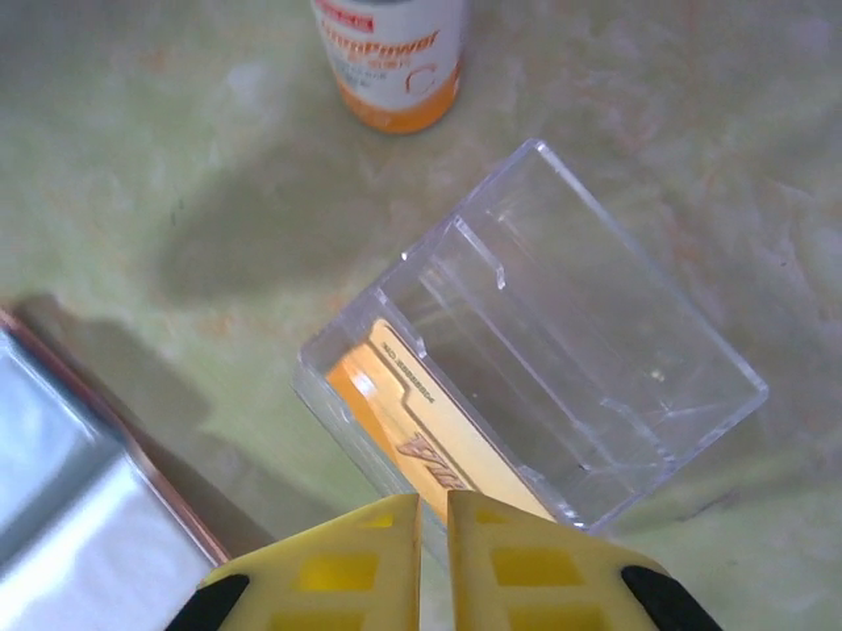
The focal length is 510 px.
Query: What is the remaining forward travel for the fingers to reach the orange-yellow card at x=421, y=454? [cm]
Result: 7.2 cm
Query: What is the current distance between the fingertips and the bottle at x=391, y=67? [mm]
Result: 140 mm
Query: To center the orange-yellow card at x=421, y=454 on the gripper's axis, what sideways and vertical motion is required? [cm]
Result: 0.3 cm left / 4.6 cm down
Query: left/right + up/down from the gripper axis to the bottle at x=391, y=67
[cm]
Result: 1.3 cm left / 7.6 cm up
